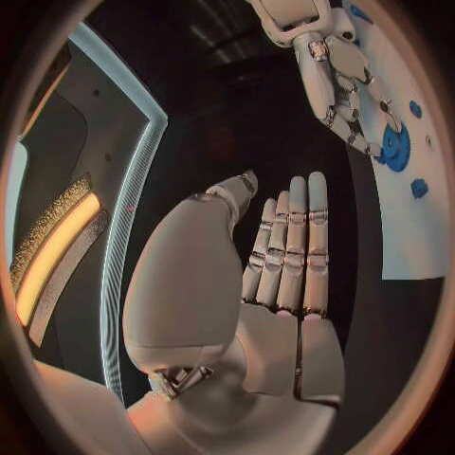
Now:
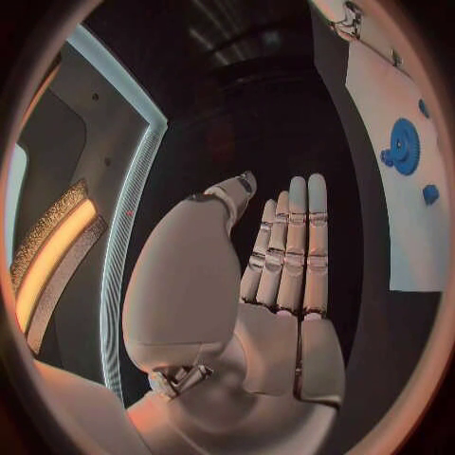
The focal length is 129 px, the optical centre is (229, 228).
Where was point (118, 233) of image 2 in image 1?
[119, 231]
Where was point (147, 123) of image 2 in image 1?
[147, 119]
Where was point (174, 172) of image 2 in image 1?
[175, 170]
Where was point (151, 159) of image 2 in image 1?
[151, 156]
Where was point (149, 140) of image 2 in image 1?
[149, 137]
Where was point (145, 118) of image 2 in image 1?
[145, 114]
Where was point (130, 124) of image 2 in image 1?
[130, 120]
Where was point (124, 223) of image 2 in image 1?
[124, 220]
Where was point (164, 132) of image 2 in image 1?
[164, 128]
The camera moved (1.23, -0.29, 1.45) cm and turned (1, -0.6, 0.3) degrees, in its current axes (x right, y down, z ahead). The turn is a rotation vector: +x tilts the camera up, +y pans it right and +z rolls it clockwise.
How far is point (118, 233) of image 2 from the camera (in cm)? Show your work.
Match in image 1: (119, 231)
Lens distortion: too large to triangulate
Depth by eye ≈ 103.9 cm
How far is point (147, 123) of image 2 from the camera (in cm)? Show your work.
Match in image 1: (147, 119)
Lens distortion: too large to triangulate
Depth by eye ≈ 126.6 cm
